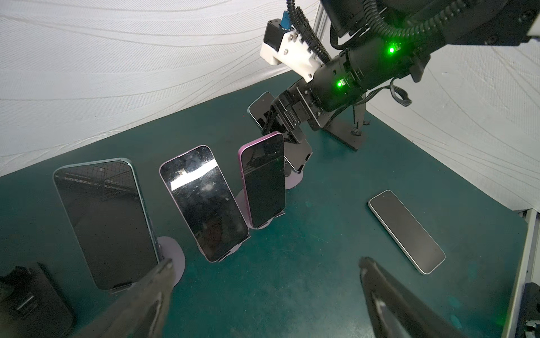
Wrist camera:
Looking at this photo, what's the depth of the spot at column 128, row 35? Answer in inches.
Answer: 13.8
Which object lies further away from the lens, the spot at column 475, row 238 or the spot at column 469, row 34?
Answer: spot at column 475, row 238
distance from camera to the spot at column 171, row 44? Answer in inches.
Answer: 15.9
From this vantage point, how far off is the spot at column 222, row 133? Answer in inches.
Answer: 18.8
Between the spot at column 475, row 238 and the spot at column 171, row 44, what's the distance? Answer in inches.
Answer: 29.2
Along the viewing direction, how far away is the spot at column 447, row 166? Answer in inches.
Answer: 21.7
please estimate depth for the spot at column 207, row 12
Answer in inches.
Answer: 16.1
